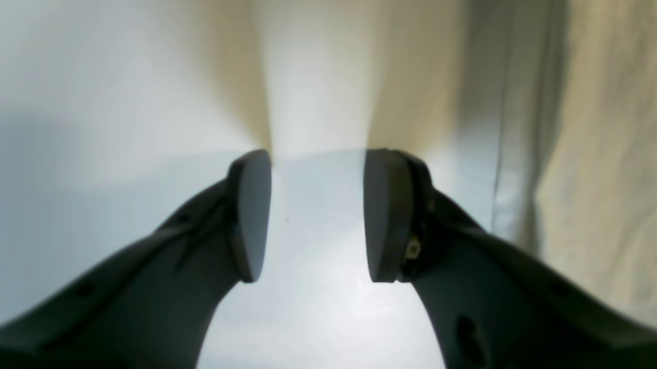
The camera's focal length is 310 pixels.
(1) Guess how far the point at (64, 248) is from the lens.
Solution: 155 mm.
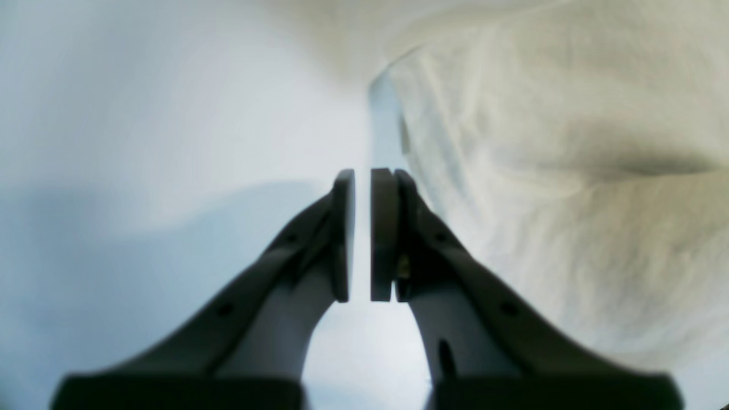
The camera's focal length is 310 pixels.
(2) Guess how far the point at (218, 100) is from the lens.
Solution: 149 mm.
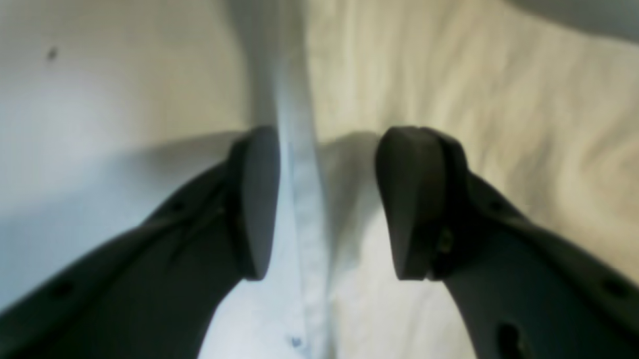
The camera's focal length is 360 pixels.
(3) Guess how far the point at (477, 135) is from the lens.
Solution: 130 mm.
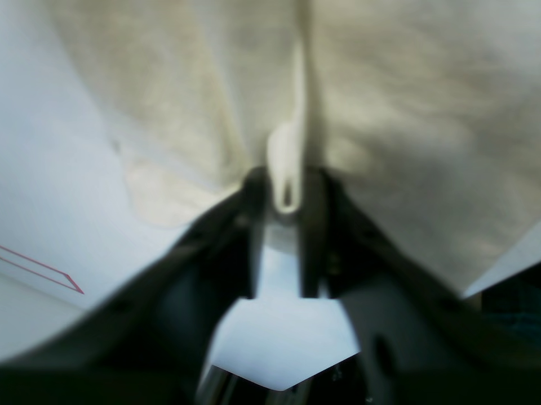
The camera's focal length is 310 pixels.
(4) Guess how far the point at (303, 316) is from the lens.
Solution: 248 mm.
